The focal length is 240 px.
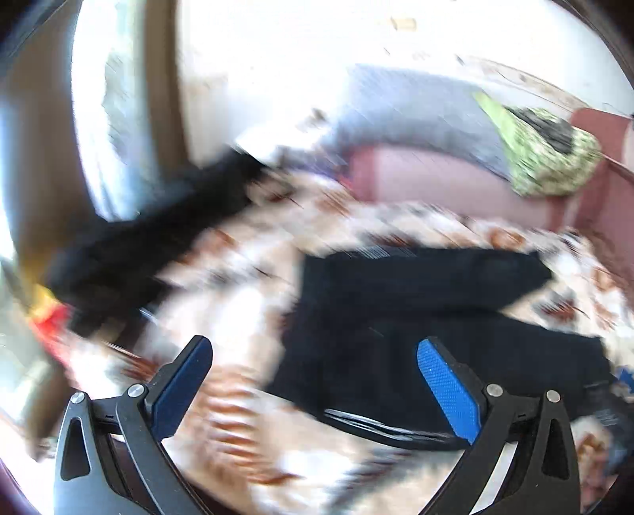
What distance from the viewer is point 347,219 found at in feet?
1.946

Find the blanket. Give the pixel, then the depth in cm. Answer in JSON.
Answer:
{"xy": [238, 317], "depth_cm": 32.1}

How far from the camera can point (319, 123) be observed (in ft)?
2.459

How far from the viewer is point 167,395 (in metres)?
0.063

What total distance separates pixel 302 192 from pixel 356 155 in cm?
21.1

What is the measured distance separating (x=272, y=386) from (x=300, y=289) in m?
0.162

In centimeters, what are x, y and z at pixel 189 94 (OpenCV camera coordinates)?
(-65.6, -89.0, 90.6)

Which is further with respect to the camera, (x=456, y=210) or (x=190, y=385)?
(x=456, y=210)

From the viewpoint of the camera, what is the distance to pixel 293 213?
61.5 centimetres

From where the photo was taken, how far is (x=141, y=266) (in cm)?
39.0

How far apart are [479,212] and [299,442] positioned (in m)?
0.748

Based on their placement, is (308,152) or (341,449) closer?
(341,449)

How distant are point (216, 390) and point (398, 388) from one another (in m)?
0.201

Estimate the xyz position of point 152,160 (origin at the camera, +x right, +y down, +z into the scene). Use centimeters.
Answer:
(-75.3, -48.4, 86.0)

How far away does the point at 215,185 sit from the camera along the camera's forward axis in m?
0.520

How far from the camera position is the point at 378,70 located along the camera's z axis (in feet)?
2.092

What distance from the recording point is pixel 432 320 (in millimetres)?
298

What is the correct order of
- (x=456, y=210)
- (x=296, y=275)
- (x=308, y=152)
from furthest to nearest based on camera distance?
1. (x=308, y=152)
2. (x=456, y=210)
3. (x=296, y=275)

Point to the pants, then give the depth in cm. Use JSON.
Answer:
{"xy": [416, 317], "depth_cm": 30.6}
